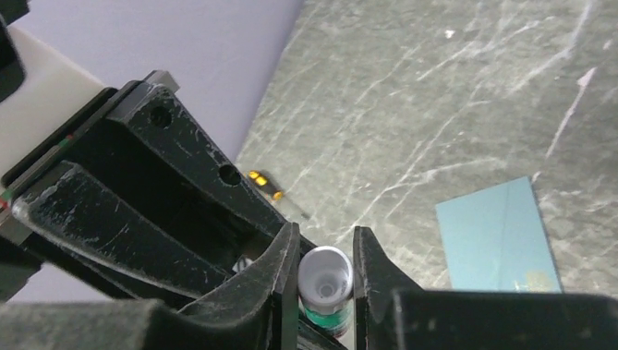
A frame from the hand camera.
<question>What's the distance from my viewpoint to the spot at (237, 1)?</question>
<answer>69.1 centimeters</answer>
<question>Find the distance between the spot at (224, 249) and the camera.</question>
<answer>16.4 centimeters</answer>
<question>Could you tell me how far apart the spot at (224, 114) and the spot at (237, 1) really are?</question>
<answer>19.6 centimeters</answer>
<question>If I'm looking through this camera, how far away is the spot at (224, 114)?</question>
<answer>75.4 centimeters</answer>
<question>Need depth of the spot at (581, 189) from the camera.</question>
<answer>35.9 centimeters</answer>
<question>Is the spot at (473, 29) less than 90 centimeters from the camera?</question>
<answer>yep</answer>
